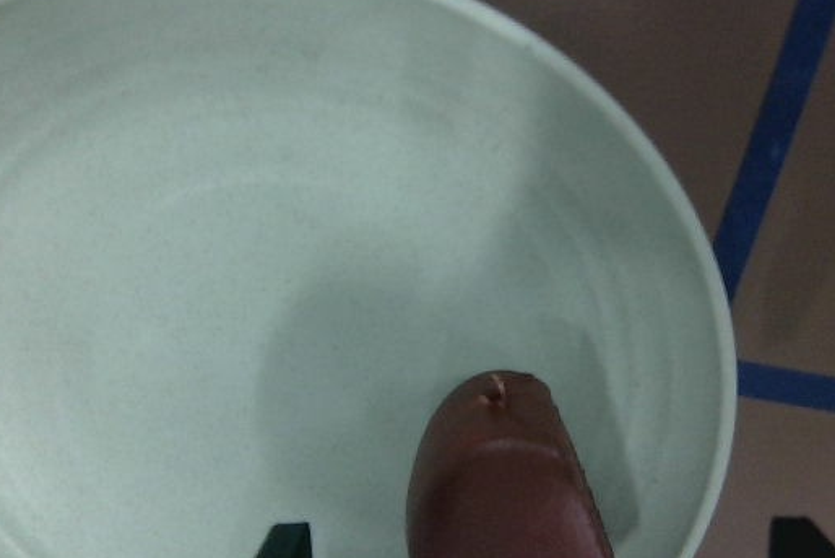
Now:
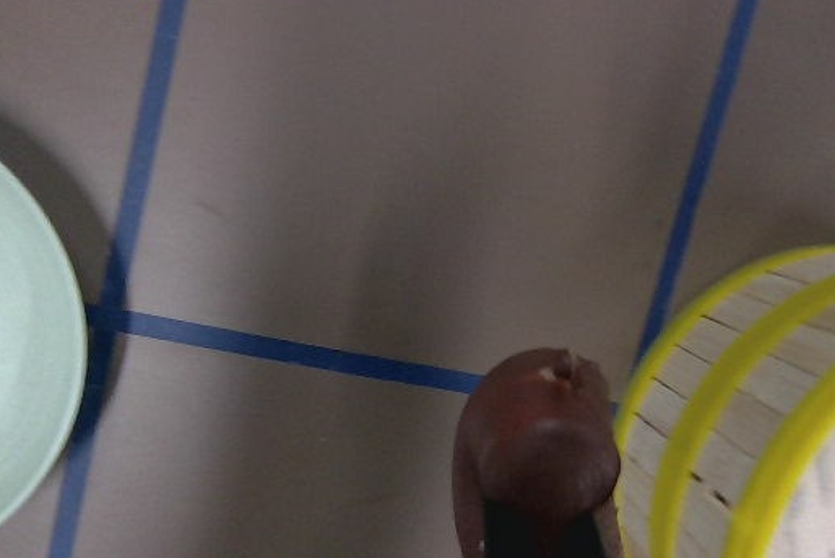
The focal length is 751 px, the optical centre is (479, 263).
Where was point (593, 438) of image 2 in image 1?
moved
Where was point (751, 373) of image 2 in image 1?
out of view
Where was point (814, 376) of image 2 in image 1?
out of view
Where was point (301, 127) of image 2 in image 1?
out of view
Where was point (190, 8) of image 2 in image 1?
out of view
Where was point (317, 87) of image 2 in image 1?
out of view
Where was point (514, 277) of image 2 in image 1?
out of view
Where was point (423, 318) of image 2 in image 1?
out of view
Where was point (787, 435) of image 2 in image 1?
out of view
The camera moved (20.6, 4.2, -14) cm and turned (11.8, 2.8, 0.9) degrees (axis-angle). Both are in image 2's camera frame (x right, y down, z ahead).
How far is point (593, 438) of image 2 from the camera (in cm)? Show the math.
Same point in image 1: it moved, so can't triangulate
Depth ≈ 13.7 cm
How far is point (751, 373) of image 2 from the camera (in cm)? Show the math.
Same point in image 1: out of view, so can't triangulate
Depth ≈ 28.3 cm
